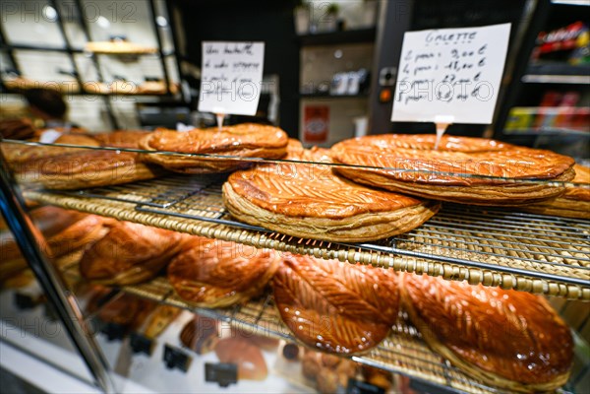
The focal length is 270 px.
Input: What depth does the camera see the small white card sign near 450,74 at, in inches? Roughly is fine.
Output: approx. 13 in
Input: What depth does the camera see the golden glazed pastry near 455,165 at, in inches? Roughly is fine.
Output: approx. 12 in
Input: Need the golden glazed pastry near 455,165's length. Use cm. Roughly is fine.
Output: approx. 26 cm
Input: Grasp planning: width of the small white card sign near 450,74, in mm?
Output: approx. 128 mm
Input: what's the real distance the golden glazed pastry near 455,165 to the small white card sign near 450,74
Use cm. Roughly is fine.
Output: approx. 13 cm
